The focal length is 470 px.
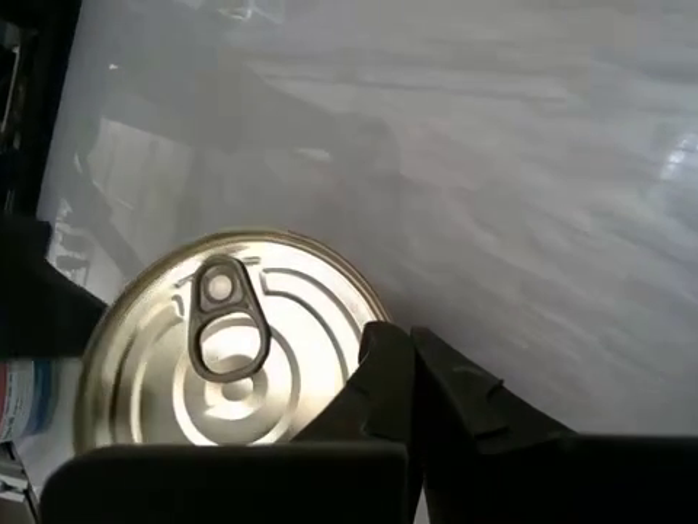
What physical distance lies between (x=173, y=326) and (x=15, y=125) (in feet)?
1.271

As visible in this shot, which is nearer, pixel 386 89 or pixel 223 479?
pixel 223 479

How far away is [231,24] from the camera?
0.239 m

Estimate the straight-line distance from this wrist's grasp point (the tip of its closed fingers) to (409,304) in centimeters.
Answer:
4.4

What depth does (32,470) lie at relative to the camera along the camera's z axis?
0.370 metres

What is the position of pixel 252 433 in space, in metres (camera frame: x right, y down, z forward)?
(-0.026, 0.045, 0.124)

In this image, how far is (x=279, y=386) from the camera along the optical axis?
126 mm

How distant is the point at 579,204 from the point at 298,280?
77 mm

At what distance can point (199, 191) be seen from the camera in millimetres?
244

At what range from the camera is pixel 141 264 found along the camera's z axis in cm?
28.0

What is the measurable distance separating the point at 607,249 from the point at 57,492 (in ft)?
0.389

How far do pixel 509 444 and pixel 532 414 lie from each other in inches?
0.44

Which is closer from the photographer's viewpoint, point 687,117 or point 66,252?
point 687,117

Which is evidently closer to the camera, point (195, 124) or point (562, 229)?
point (562, 229)

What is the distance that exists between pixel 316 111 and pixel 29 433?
32.9 cm

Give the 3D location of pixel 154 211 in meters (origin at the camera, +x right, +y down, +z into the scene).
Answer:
(-0.113, -0.029, 0.275)

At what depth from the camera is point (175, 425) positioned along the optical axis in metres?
0.124

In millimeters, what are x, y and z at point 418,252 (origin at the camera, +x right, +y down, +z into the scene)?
(23, -3, 151)

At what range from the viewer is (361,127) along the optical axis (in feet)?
0.566

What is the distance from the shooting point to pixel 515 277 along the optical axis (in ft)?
0.424

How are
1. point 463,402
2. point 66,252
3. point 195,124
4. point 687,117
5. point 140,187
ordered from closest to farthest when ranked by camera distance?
1. point 463,402
2. point 687,117
3. point 195,124
4. point 140,187
5. point 66,252

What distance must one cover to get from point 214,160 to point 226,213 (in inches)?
1.21

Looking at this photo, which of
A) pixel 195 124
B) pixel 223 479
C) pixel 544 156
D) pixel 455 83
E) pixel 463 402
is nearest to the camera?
pixel 223 479

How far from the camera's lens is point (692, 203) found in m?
0.103

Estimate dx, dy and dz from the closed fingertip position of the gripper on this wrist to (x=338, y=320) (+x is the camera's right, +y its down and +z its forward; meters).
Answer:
(-0.017, -0.003, 0.015)

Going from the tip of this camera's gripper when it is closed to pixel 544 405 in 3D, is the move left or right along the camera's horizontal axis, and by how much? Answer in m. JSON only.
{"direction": "right", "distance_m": 0.037}

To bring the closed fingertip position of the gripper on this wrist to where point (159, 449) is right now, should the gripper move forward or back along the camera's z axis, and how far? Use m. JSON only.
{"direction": "back", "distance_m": 0.073}
